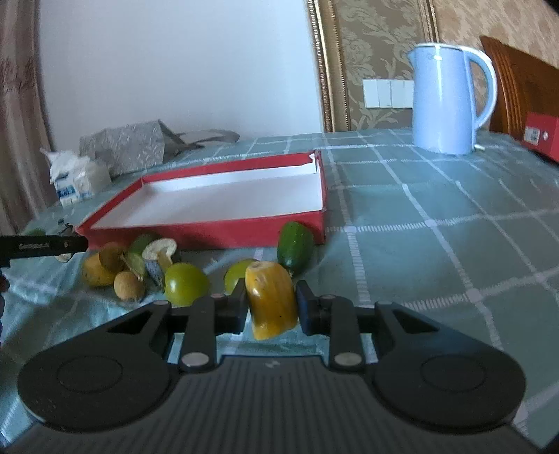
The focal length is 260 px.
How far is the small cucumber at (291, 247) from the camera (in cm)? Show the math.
Real span: about 2.9 cm
Endpoints: (277, 245), (312, 252)
Span in pixels = sqrt((312 - 277)^2 + (252 - 245)^2) = 36 px
Distance = focal length * real span / span in pixels = 260 * 2.9 / 36 = 20.9 cm
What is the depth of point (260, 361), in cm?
5.6
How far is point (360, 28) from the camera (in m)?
0.577
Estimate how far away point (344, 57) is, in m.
0.629
